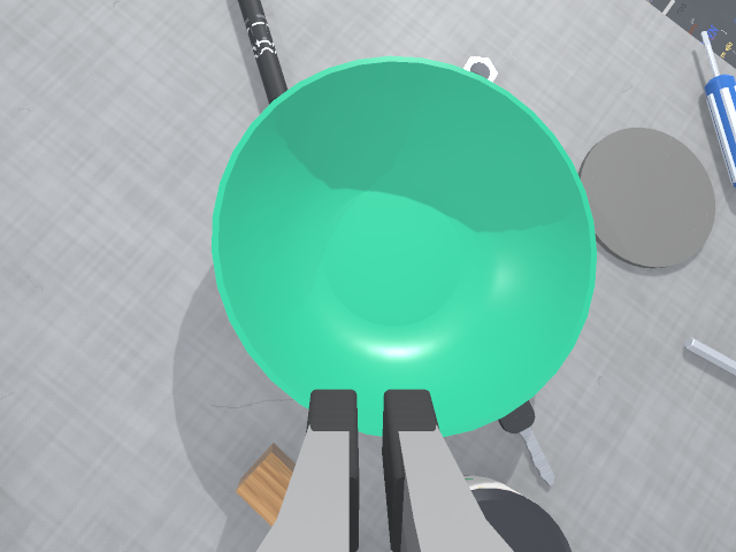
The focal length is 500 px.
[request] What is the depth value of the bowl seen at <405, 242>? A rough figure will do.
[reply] About 281 millimeters.
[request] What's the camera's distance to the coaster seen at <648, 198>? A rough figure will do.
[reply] About 309 millimeters.
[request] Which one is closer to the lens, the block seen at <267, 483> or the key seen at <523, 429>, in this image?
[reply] The block.
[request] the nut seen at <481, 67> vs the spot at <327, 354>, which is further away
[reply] The nut seen at <481, 67>.
